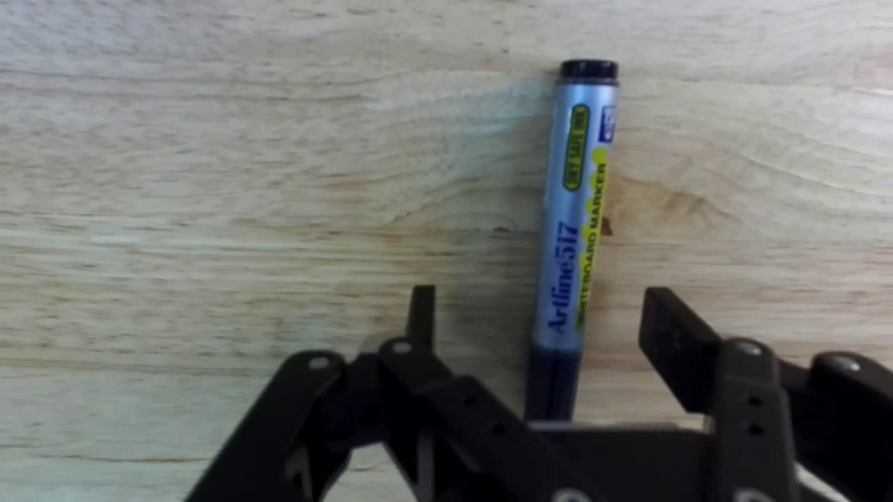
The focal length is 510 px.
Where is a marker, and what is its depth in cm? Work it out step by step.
Pixel: (584, 116)
Opposite edges: (541, 237), (598, 243)
Size in pixels = √((598 - 541)² + (243 - 237)²) = 57 px
Physical size ≈ 1.7 cm
Distance = focal length × physical size / size in pixels = 510 × 1.7 / 57 = 15.2 cm
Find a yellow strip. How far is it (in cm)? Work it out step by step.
Pixel: (600, 154)
Opposite edges: (579, 329), (602, 146)
Size in pixels = √((602 - 579)² + (329 - 146)²) = 184 px
Physical size ≈ 5.8 cm
Distance = focal length × physical size / size in pixels = 510 × 5.8 / 184 = 16.1 cm
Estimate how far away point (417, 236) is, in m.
0.174
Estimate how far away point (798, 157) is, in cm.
16.6
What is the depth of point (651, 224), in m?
0.173
